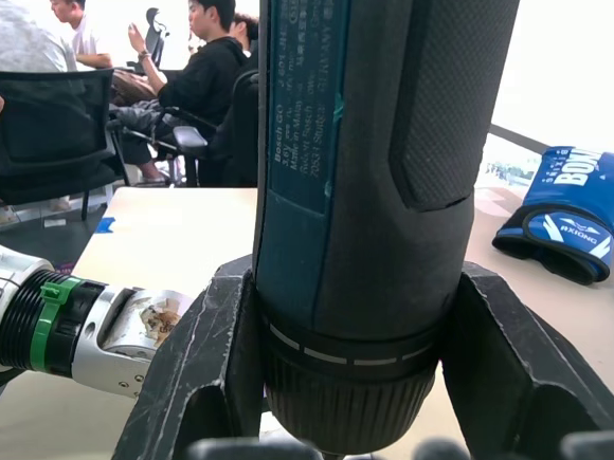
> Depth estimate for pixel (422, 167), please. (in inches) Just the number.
2.2
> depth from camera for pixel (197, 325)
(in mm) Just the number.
65
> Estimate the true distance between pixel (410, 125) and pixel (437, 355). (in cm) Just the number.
4.7
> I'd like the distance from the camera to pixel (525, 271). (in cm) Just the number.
49.7
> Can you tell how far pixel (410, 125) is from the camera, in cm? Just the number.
5.5
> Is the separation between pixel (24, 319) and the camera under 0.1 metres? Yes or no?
no
